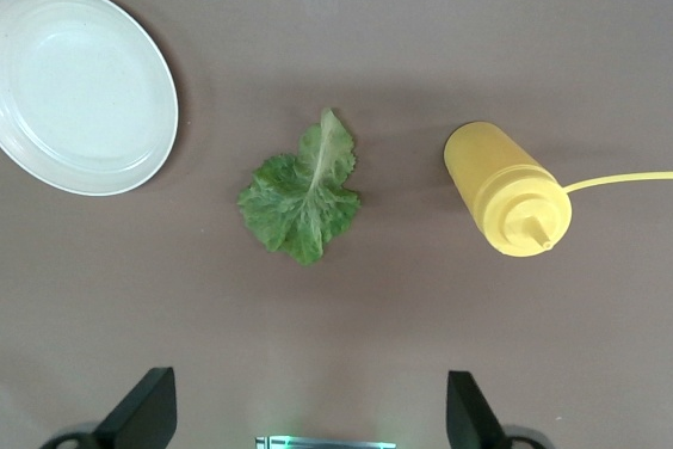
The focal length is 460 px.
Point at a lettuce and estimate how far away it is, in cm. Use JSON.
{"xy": [303, 198], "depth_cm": 47.7}
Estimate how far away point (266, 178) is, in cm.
47.3
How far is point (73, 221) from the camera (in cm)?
51.5
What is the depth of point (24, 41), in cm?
43.2
